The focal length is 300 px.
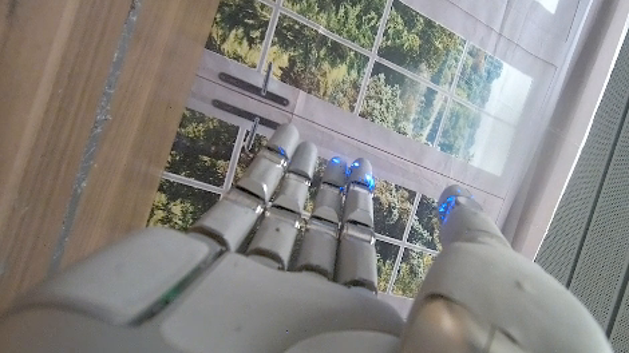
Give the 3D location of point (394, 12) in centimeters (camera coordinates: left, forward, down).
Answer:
(-16.5, 61.5, -30.4)

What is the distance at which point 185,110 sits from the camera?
0.568 metres

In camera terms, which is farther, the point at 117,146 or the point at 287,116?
the point at 287,116

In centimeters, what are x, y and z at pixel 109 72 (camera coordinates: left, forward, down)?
(17.8, 30.5, -8.3)

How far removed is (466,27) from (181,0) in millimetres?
550

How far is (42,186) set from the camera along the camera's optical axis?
0.867ft

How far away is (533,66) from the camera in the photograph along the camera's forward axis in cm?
66.7

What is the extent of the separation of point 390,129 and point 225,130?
0.323 meters

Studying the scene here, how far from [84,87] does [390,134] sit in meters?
0.494

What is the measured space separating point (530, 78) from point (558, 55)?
0.311 ft

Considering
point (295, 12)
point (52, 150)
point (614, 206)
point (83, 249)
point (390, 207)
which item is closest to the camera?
point (52, 150)

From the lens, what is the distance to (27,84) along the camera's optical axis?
0.220 meters

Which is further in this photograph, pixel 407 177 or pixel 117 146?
pixel 407 177

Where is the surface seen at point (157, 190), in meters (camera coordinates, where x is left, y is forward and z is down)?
(0.265, 0.565, 0.026)

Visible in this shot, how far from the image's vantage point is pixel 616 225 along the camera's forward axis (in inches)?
39.56

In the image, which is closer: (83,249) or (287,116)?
(83,249)

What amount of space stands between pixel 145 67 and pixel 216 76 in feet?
0.691

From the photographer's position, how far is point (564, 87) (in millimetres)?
682

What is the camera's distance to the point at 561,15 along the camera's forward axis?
66.6 cm

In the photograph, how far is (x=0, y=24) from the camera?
0.629 ft

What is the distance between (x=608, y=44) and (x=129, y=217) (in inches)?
42.10

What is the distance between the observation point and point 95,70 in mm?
285

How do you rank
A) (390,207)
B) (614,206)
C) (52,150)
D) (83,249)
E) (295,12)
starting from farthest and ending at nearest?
(614,206) > (390,207) > (295,12) > (83,249) > (52,150)
